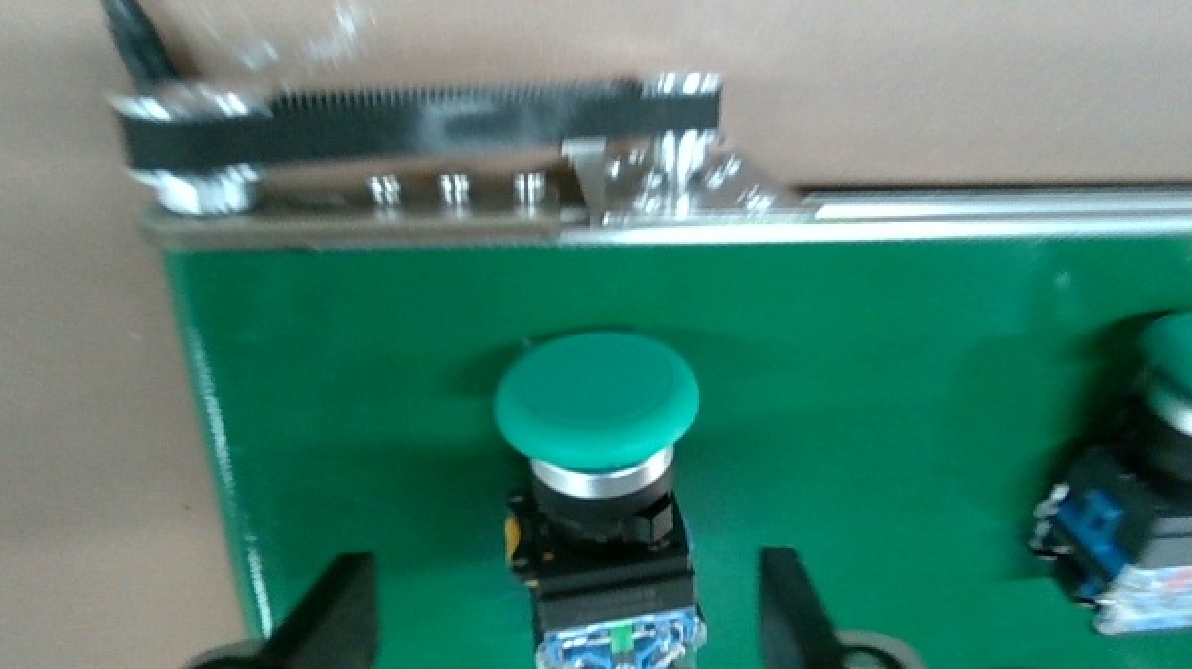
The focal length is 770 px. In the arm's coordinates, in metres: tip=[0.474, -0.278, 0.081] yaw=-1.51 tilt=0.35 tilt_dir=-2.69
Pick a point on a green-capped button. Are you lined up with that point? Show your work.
Green-capped button: at (593, 401)
Where the gripper would land: (569, 577)
Gap right in the image ≈ 0.007 m
Gap up in the image ≈ 0.041 m
Image right, in the arm's axes = (cos(yaw), sin(yaw)) = (cos(-1.51), sin(-1.51)) = (0.061, -0.998)
Image up, in the arm's axes = (-sin(yaw), cos(yaw)) = (0.998, 0.061)
Move = gap right × image right + gap up × image up = 0.007 × (0.061, -0.998) + 0.041 × (0.998, 0.061) = (0.041, -0.004) m
Target = tip + move = (0.474, -0.278) + (0.041, -0.004) = (0.515, -0.282) m
Length of the move = √(0.041² + (-0.004)²) = 0.041 m
Lined up (within 0.02 m)? 0.041 ≥ 0.02, so no
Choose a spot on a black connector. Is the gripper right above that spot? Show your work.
Black connector: at (142, 48)
Where the gripper would land: (569, 577)
Gap right in the image ≈ -0.093 m
Gap up in the image ≈ 0.104 m
Image right, in the arm's axes = (cos(yaw), sin(yaw)) = (cos(-1.51), sin(-1.51)) = (0.061, -0.998)
Image up, in the arm's axes = (-sin(yaw), cos(yaw)) = (0.998, 0.061)
Move = gap right × image right + gap up × image up = -0.093 × (0.061, -0.998) + 0.104 × (0.998, 0.061) = (0.098, 0.099) m
Target = tip + move = (0.474, -0.278) + (0.098, 0.099) = (0.572, -0.179) m
Length of the move = √(0.098² + 0.099²) = 0.139 m
Lined up (within 0.02 m)? 0.139 ≥ 0.02, so no
